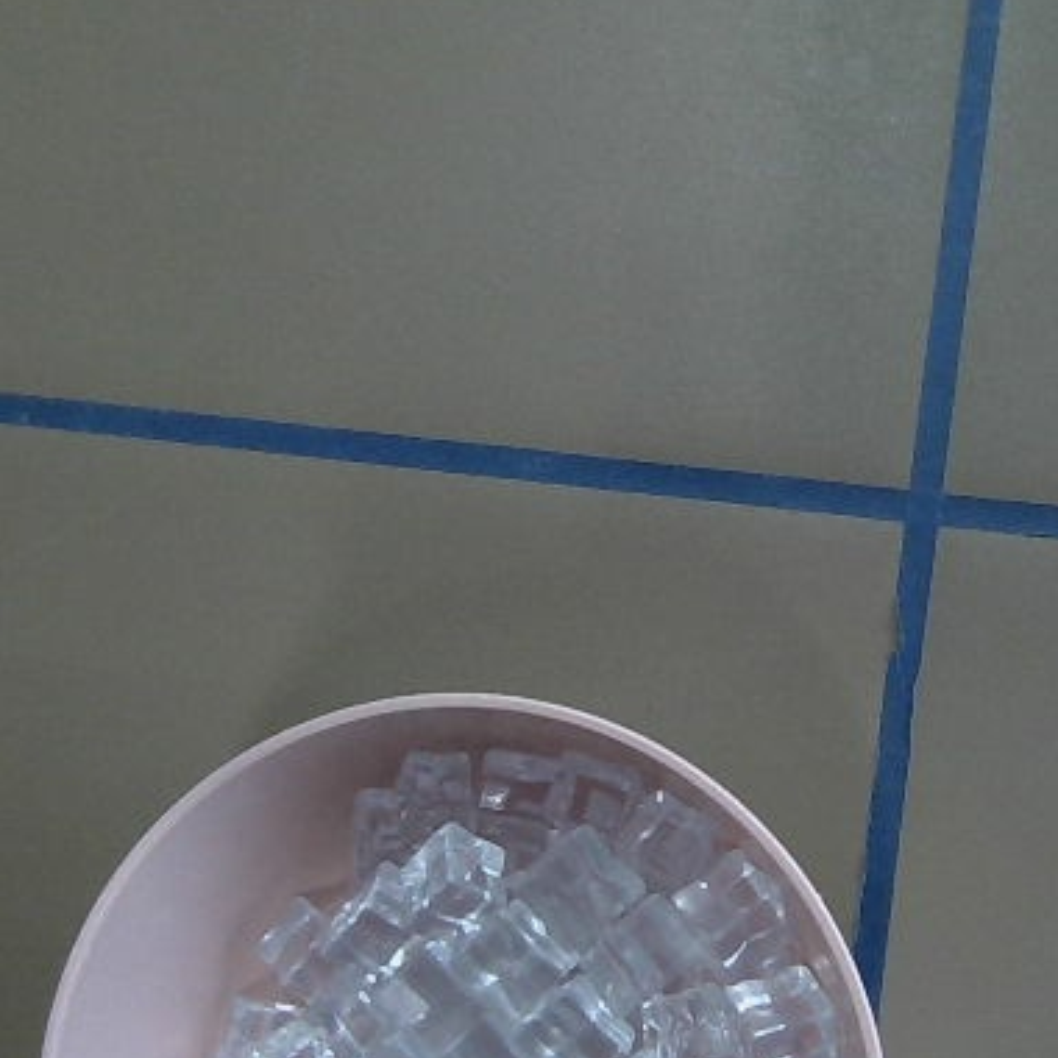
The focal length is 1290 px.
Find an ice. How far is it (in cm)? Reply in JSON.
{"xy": [664, 839], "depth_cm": 34.0}
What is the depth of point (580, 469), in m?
0.40
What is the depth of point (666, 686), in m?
0.40
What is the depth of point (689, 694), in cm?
39.7
